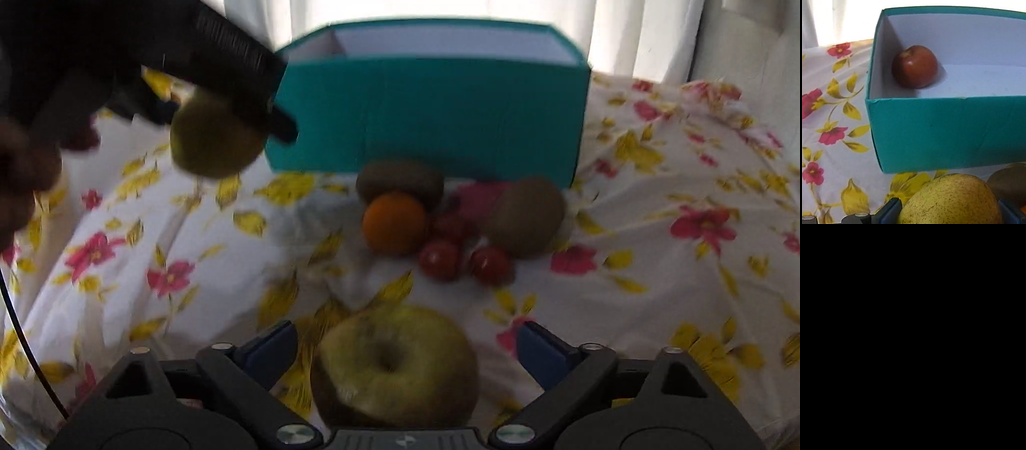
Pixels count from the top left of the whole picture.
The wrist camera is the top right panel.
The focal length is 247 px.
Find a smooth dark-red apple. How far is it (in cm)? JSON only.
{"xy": [914, 67], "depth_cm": 33.2}
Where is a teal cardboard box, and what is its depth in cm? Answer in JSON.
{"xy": [997, 130], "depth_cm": 23.4}
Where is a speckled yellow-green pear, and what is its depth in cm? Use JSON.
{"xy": [951, 222], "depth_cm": 10.1}
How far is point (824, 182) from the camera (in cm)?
25.2
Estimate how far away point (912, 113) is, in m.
0.201
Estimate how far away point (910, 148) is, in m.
0.238
